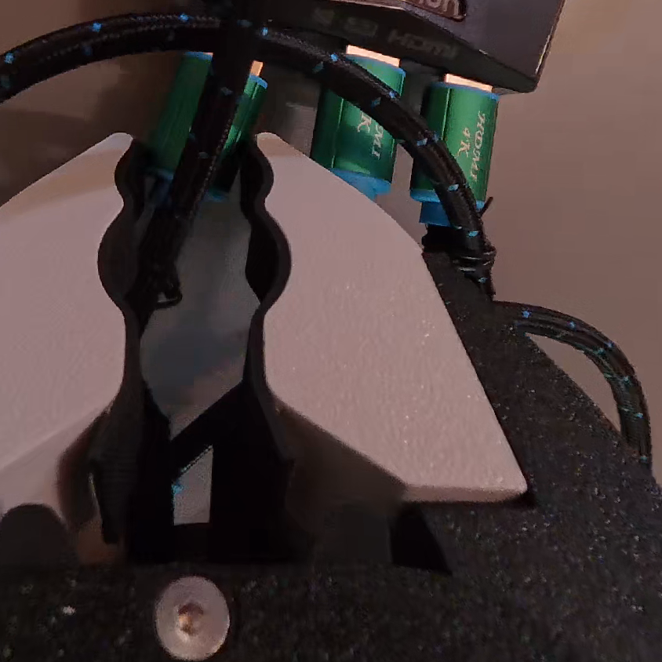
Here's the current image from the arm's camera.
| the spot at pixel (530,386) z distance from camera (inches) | 3.3 |
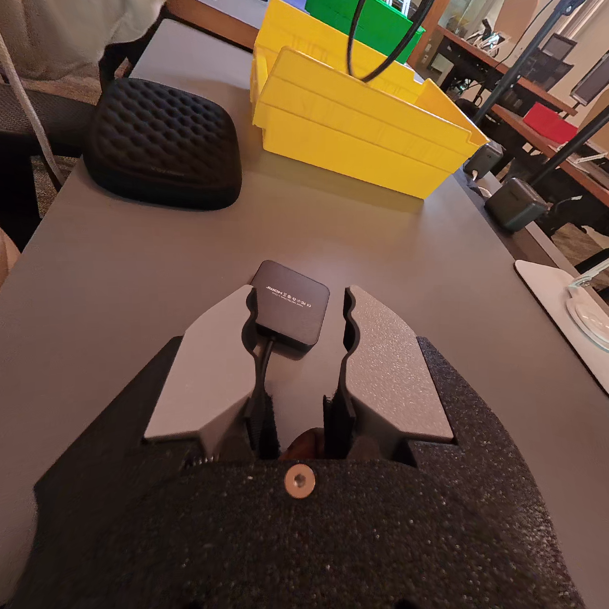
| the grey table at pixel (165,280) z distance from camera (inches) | 7.1 |
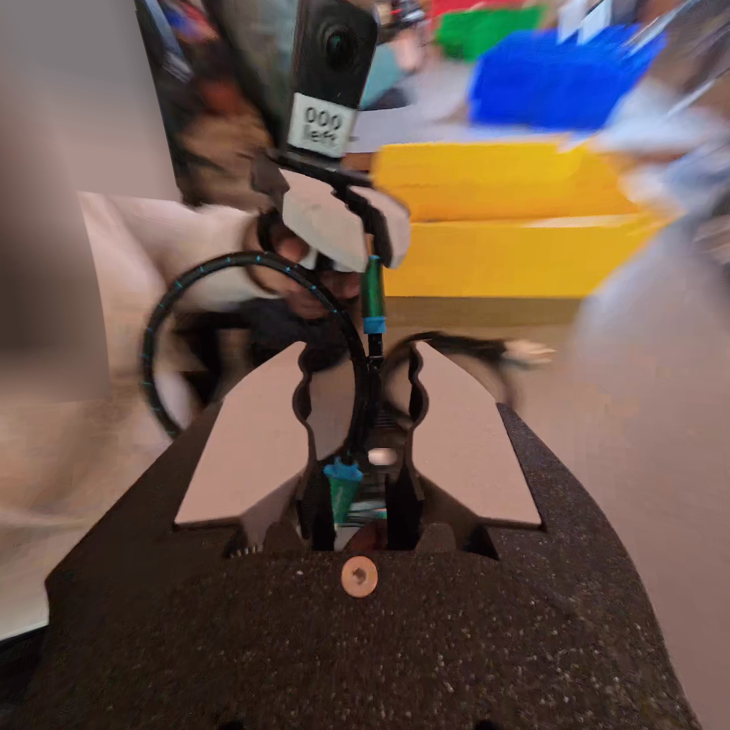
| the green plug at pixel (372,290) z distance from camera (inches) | 5.3 |
